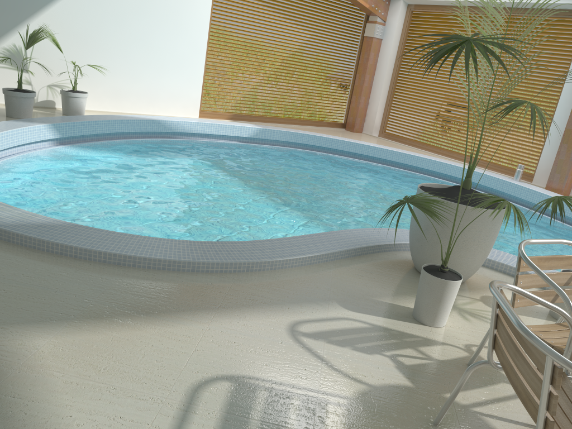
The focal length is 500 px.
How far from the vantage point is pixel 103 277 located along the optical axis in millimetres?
2917

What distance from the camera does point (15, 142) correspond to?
5.91 metres

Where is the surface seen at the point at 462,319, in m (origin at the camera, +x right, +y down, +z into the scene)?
(1.14, 0.68, 3.19)

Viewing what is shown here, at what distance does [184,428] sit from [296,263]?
1.77m

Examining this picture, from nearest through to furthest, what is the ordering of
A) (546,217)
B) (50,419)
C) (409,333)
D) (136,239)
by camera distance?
(50,419) → (409,333) → (136,239) → (546,217)

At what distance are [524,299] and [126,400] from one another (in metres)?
1.92

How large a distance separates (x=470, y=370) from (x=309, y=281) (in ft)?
4.71

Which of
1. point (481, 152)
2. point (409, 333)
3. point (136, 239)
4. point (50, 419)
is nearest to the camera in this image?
point (50, 419)

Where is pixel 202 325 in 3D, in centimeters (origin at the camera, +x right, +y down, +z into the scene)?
(-44, 58, 261)

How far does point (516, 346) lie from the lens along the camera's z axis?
1736 mm

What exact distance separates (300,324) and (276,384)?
58 centimetres

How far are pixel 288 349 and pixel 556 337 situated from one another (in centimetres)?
129

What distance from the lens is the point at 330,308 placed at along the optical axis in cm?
303

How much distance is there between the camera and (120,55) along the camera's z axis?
8.39m

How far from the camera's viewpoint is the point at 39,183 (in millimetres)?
5160

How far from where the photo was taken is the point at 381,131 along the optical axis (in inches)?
468

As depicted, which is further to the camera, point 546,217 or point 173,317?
point 546,217

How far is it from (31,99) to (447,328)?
6.35 metres

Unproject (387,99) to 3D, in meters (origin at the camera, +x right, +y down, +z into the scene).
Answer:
(2.40, -2.71, 11.70)

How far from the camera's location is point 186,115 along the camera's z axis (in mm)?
9484

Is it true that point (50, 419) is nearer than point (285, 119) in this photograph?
Yes

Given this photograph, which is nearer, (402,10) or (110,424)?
(110,424)

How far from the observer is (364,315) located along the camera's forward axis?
3.02 metres
